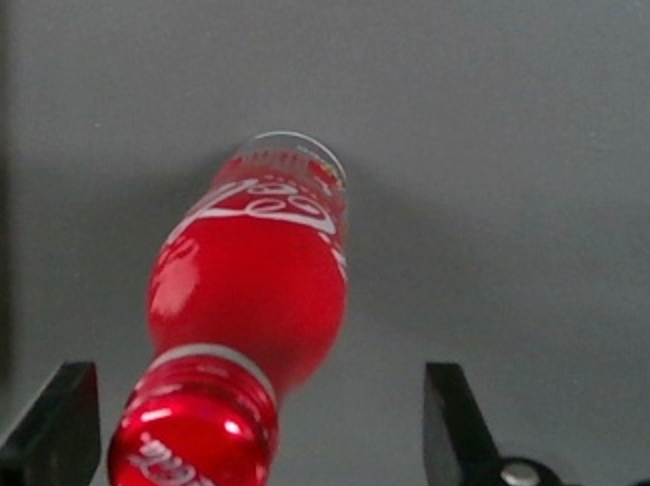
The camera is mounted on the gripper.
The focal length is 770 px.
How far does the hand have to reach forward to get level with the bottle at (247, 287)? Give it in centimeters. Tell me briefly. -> The approach depth from the fingertips to the bottle at (247, 287) is about 2.3cm.
